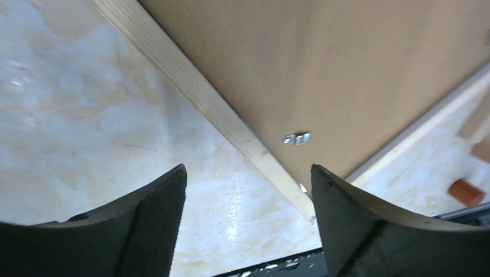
What is the distance between the camera and the small metal clip at (294,139) (mm)?
Answer: ~195 mm
Tell me the sideways distance I'd have to cover to line up with the small metal clip at (294,139). Measure in mm.
Answer: 36 mm to the right
